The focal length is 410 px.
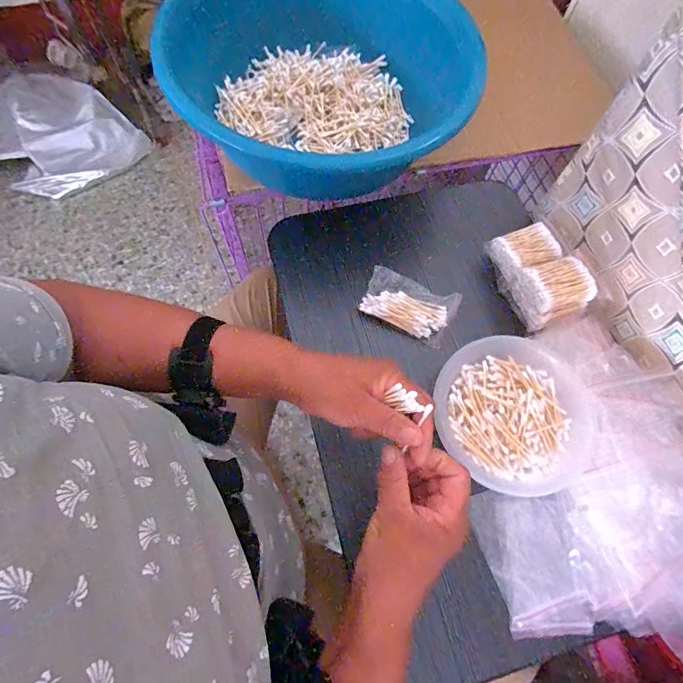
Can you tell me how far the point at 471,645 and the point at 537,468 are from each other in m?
0.192

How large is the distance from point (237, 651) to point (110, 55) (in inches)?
59.49

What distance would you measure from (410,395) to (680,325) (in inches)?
13.74

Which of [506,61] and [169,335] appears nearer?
[169,335]

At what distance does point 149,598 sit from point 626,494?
0.442 meters

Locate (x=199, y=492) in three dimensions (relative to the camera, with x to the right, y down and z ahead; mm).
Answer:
(-96, 102, 278)

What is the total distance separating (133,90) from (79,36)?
18.0 cm

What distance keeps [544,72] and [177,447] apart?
92.5 cm

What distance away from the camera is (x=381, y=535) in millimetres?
316

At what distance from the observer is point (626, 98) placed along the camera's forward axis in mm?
427

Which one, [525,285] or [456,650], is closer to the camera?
[456,650]

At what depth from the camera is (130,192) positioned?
1140mm

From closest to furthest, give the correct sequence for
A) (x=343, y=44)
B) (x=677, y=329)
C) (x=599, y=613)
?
(x=599, y=613)
(x=677, y=329)
(x=343, y=44)

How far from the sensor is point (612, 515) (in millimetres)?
426

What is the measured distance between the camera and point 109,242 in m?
1.124

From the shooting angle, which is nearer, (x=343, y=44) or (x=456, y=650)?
(x=456, y=650)

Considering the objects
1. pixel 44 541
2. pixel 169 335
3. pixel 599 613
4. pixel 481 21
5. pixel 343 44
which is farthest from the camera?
pixel 481 21

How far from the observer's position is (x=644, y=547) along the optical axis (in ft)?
1.355

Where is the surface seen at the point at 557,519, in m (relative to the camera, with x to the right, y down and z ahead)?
(0.232, 0.191, 0.441)

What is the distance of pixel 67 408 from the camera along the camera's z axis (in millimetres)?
224

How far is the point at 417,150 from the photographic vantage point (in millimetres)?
471

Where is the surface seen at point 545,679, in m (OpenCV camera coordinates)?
(0.276, 0.459, 0.557)

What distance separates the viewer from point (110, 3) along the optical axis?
43.40 inches
